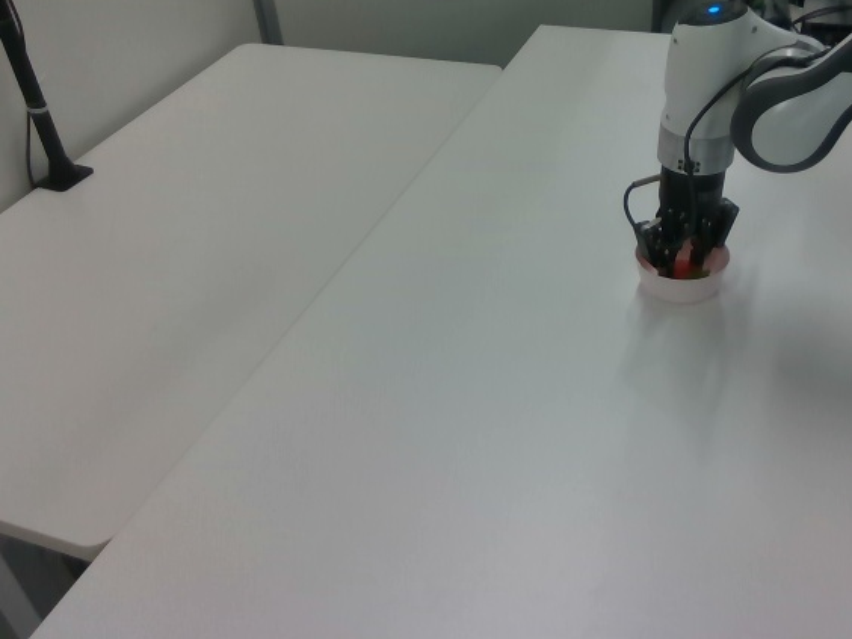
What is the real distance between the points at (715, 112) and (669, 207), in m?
0.135
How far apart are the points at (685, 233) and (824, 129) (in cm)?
25.6
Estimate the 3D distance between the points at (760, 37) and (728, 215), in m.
0.249
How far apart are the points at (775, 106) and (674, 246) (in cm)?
27.0
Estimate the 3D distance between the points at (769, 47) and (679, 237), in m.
0.252
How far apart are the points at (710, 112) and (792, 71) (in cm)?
11.3
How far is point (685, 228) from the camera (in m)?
1.102
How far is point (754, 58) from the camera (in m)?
0.967
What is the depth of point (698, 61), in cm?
95.9
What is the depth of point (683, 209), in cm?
107.3
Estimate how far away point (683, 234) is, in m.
1.110
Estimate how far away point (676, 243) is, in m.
1.113
